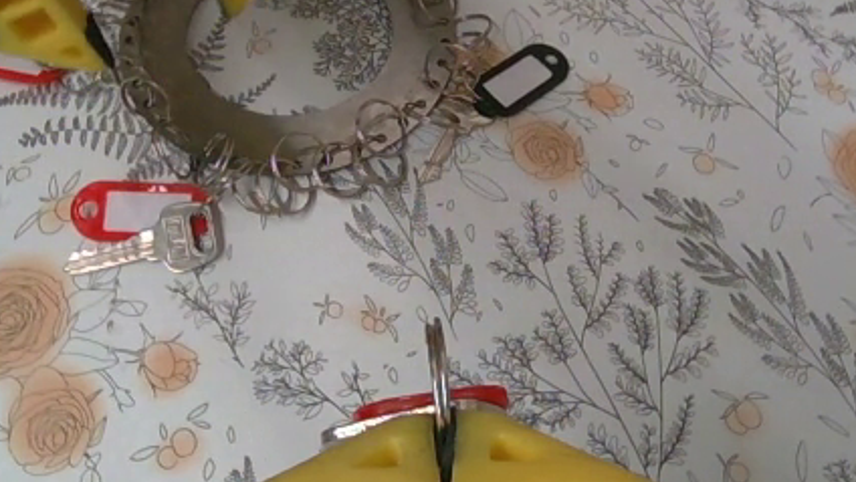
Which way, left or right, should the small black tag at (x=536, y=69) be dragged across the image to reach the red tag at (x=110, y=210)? left
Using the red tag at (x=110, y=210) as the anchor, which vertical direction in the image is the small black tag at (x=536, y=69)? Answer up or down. up
